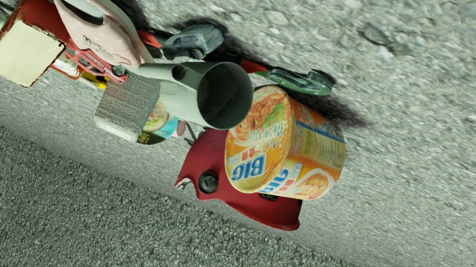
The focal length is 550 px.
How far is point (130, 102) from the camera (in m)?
0.91
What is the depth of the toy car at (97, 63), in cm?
88.2
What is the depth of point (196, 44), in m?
0.66
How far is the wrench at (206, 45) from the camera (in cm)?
71.7
